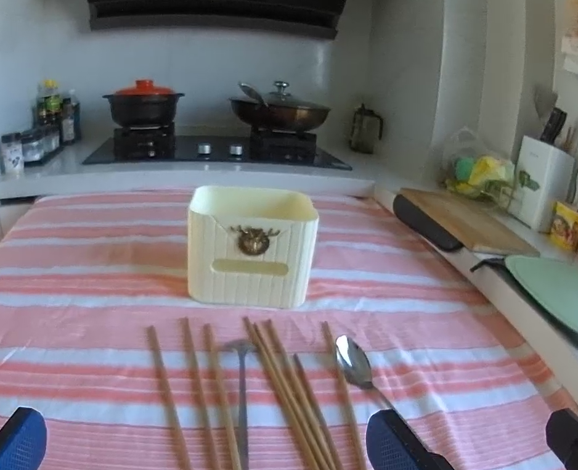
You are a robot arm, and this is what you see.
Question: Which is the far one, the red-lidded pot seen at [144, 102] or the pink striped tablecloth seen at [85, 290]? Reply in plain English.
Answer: The red-lidded pot, I'd say.

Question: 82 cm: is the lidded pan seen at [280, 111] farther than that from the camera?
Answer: yes

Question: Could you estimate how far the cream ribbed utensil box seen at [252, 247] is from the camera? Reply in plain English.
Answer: It's about 46 cm away.

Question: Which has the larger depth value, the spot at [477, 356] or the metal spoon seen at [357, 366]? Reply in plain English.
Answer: The more distant is the spot at [477, 356].

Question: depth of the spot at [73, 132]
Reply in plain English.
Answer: The camera is 117 cm from the spot at [73, 132].

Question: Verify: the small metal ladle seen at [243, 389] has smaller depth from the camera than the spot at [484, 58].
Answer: yes

